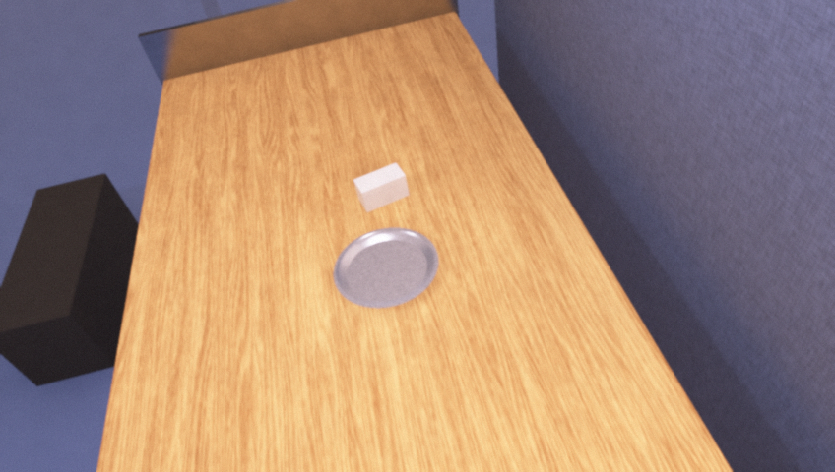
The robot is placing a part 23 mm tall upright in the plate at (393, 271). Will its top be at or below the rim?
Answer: no
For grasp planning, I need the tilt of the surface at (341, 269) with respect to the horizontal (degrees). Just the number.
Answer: 30
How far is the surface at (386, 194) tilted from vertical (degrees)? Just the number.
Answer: 0
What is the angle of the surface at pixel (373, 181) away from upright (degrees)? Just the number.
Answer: 89
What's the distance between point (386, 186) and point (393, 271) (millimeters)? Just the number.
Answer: 201
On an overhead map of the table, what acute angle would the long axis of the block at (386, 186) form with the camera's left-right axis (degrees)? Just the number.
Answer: 25
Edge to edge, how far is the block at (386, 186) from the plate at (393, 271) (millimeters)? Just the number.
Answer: 74
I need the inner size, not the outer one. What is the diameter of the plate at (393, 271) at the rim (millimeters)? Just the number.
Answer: 189
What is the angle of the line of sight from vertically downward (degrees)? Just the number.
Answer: 45
